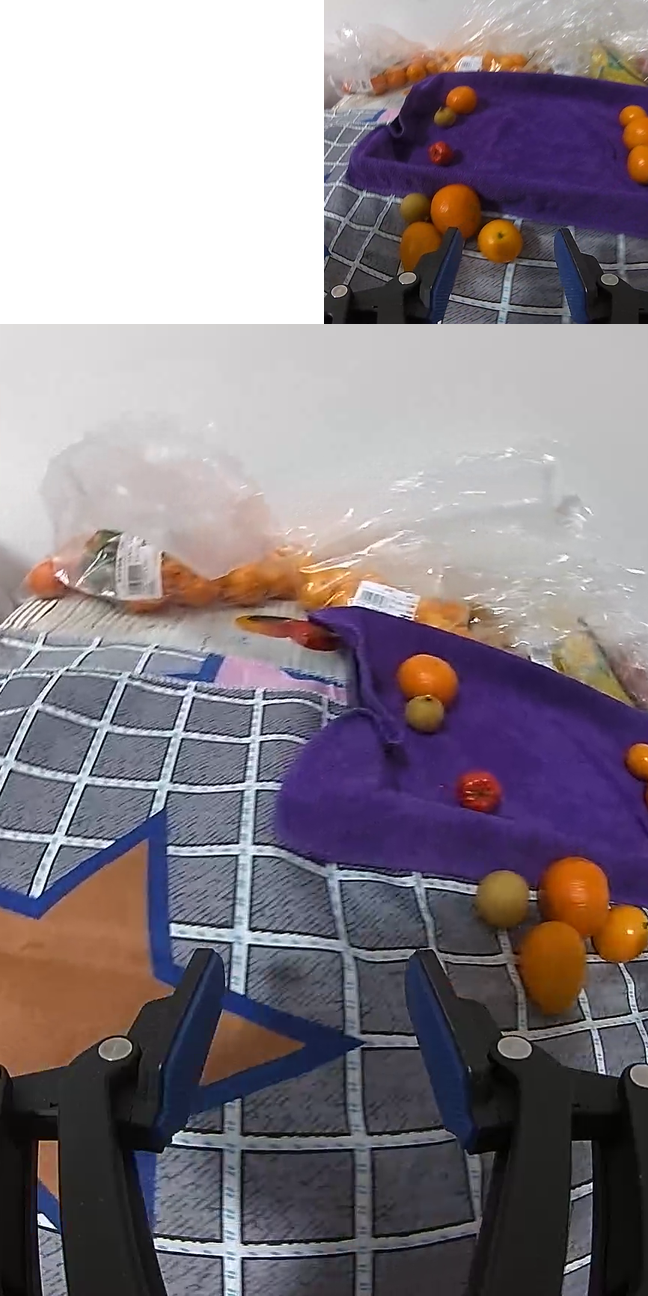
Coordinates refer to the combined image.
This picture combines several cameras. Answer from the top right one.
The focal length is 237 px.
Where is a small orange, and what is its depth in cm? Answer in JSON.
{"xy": [500, 240], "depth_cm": 15.1}
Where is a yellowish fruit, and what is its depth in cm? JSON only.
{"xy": [415, 207], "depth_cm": 18.1}
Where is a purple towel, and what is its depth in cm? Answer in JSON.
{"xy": [542, 143], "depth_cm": 25.1}
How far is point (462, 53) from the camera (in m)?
0.38
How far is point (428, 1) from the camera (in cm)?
37.0
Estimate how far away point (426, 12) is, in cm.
38.9
